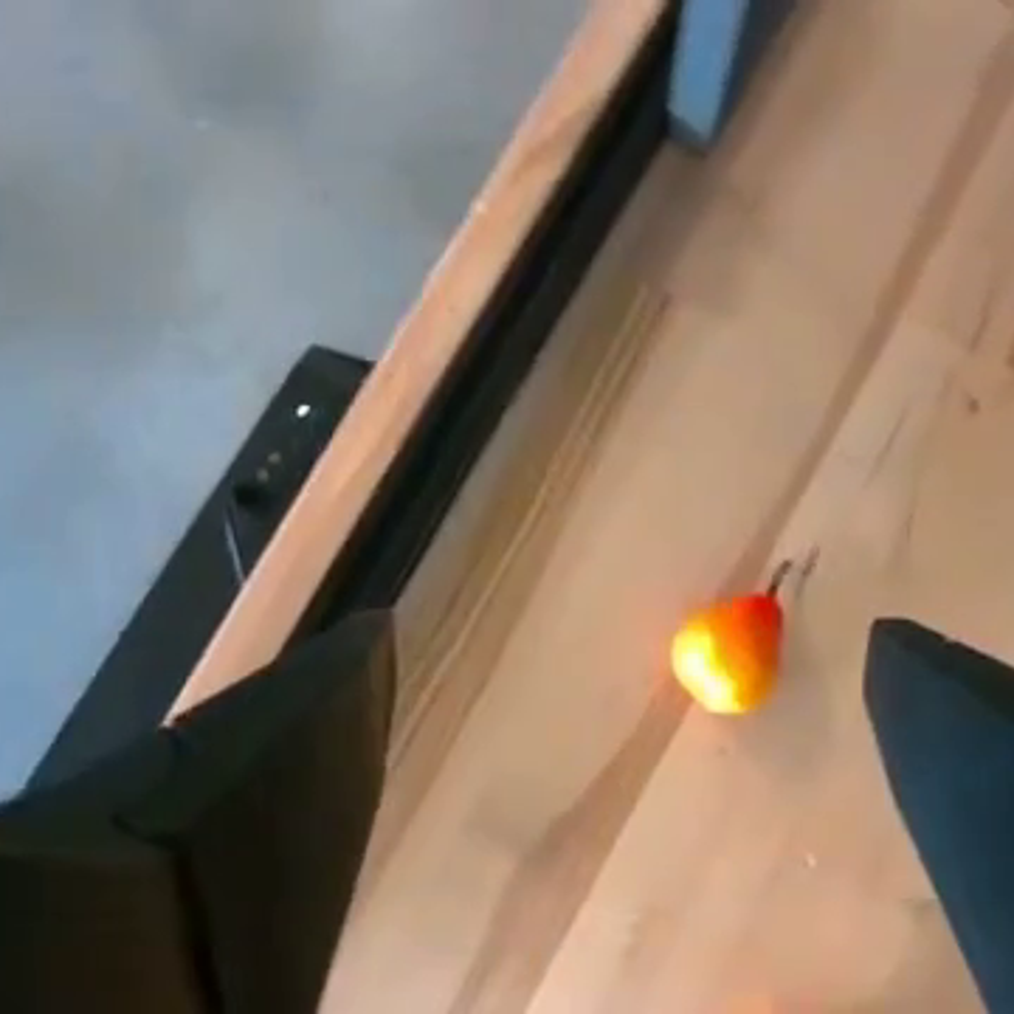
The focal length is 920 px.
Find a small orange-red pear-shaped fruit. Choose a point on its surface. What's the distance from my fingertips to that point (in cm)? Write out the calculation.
Where the fingertips would meet: pixel (636, 674), depth ≈ 11.0 cm
Small orange-red pear-shaped fruit: pixel (725, 646), depth ≈ 25.7 cm
Ahead = object depth - fingertip depth = 25.7 - 11.0 = 14.7 cm
Right of the fingertips ≈ 3.9 cm
Down from the fingertips ≈ 1.8 cm
Straight-line distance = √(ahead² + right² + down²) = √(14.7² + 3.9² + 1.8²) = 15.3 cm
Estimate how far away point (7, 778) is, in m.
1.162
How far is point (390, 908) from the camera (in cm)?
27.7
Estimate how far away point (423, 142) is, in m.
1.260
